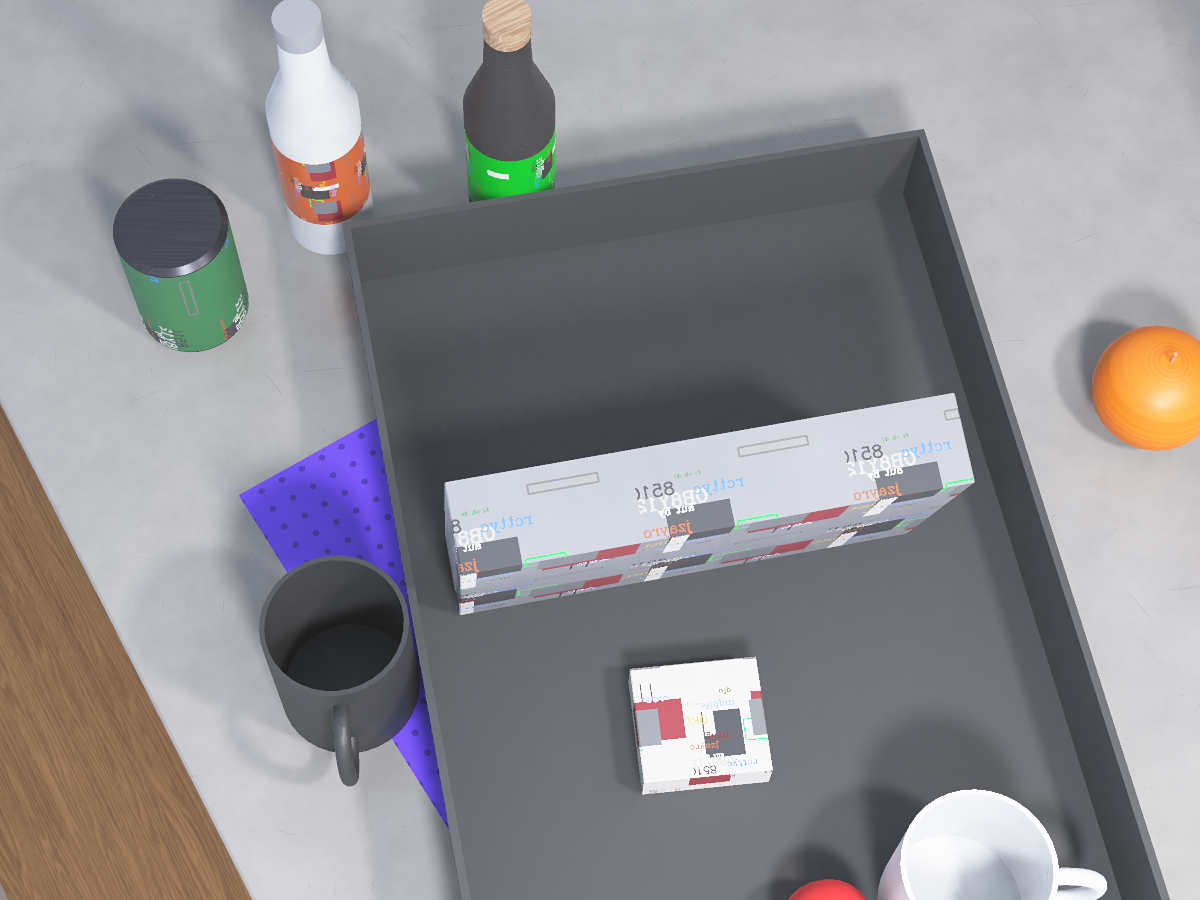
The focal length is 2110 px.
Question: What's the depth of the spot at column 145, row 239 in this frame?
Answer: around 135 cm

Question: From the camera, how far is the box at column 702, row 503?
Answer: around 120 cm

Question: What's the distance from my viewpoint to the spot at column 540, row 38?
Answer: around 156 cm

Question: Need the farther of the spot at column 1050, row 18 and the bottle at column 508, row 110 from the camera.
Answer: the spot at column 1050, row 18

